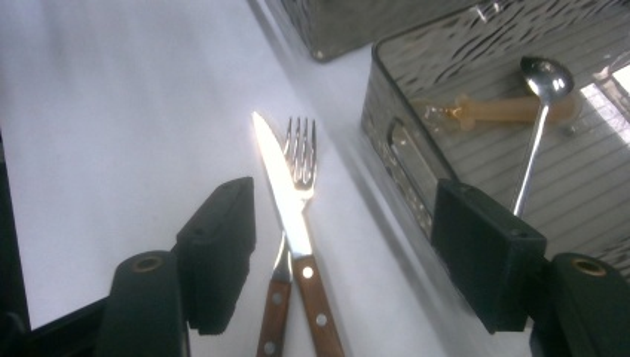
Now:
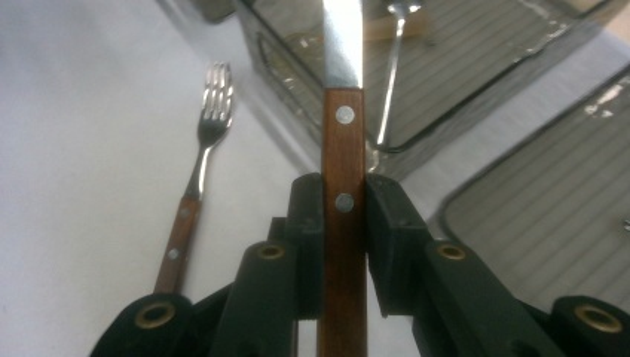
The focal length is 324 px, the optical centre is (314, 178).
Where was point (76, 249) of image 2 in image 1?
hidden
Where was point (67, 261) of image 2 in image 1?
hidden
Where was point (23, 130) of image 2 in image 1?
[109, 155]
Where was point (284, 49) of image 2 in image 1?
[441, 164]
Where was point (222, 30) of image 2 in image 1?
[330, 72]
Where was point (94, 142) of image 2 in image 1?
[180, 184]
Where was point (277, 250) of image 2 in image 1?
on the gripper
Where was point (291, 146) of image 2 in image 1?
[395, 232]
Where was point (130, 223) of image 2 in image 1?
hidden
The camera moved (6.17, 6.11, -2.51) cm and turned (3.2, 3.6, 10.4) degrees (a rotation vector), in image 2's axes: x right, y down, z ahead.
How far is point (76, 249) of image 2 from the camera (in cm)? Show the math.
In image 1: hidden, so can't triangulate
Depth by eye ≈ 21.0 cm
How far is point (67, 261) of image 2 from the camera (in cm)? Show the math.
In image 1: hidden, so can't triangulate
Depth by eye ≈ 20.7 cm
